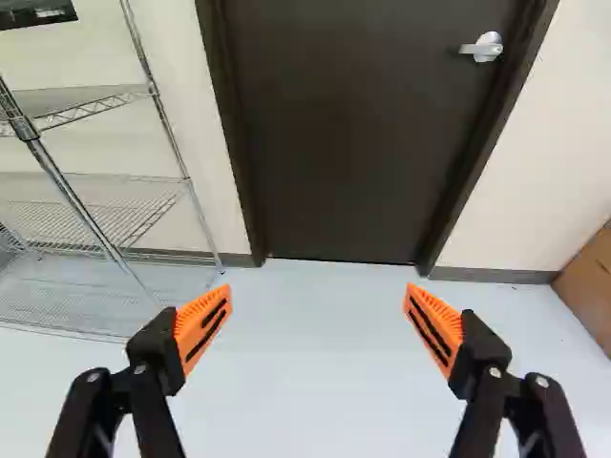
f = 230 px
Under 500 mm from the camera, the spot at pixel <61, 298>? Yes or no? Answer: no
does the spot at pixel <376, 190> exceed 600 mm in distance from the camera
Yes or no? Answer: yes
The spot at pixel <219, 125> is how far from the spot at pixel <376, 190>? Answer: 704 mm
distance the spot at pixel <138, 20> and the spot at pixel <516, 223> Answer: 1638 mm
